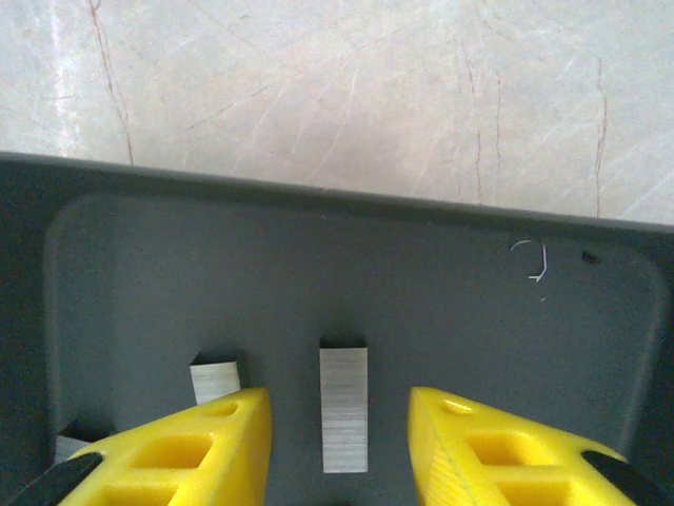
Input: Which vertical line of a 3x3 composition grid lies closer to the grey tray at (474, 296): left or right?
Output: right
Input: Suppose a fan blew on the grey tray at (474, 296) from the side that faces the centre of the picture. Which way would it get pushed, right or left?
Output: right
